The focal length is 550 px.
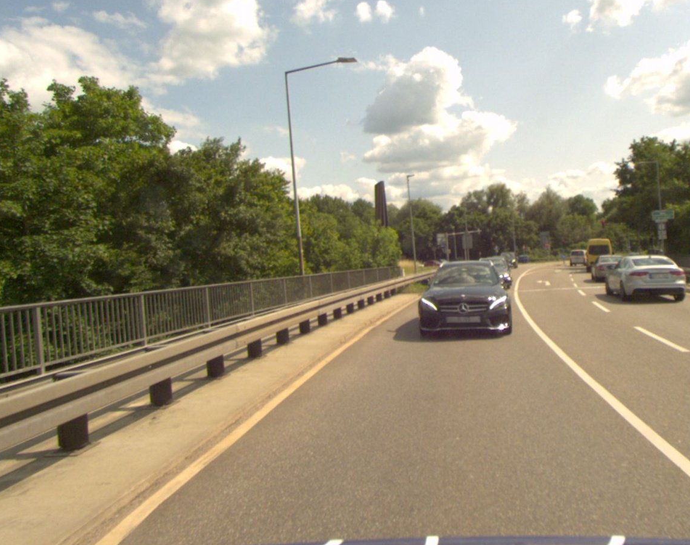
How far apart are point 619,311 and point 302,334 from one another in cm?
888

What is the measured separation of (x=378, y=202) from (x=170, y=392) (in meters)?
71.5

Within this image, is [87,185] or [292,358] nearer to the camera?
[292,358]

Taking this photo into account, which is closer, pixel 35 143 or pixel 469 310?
pixel 469 310

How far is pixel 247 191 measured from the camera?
68.4 feet

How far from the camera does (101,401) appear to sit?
451 cm

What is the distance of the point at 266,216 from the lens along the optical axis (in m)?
22.7

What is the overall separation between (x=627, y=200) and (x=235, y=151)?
3748 centimetres

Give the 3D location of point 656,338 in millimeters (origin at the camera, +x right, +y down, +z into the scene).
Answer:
(5884, 1254, 9499)

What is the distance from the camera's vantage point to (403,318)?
14.8 m

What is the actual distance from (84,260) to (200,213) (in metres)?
5.84

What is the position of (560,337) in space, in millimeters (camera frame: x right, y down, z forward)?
(4320, 1296, 10315)

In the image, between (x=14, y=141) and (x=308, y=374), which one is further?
(x=14, y=141)

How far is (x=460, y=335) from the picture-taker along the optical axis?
446 inches

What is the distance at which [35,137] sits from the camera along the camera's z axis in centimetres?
1774

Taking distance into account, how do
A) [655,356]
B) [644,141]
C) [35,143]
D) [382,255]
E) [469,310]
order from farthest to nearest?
[644,141]
[382,255]
[35,143]
[469,310]
[655,356]

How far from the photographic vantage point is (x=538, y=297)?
66.5 ft

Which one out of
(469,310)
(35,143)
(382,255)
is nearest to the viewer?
(469,310)

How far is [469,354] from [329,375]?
253cm

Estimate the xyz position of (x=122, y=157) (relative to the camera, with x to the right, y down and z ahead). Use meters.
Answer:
(-7.93, -4.26, 21.87)

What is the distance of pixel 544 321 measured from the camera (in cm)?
1295

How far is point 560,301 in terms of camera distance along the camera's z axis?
1785 centimetres

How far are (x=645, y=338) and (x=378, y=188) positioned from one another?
67593 mm
